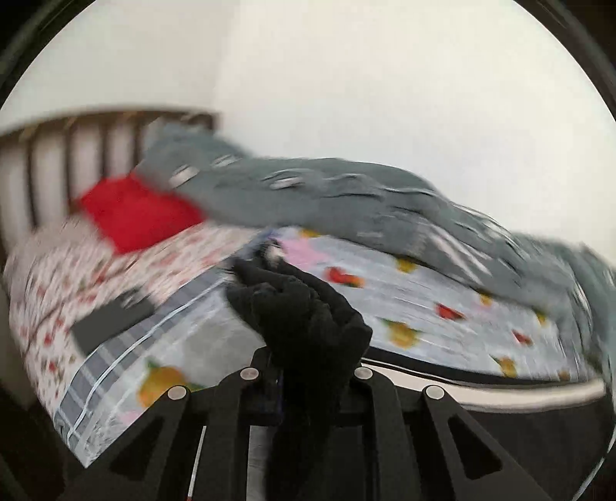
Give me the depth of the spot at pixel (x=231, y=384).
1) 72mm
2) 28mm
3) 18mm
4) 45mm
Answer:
1
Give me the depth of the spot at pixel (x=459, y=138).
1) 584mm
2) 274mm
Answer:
1
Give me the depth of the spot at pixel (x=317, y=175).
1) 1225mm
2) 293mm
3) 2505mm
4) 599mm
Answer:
4
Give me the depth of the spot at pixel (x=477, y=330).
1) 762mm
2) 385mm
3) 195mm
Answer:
2
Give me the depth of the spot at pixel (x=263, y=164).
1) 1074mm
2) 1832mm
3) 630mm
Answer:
3
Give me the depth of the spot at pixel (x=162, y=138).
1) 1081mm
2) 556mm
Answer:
2
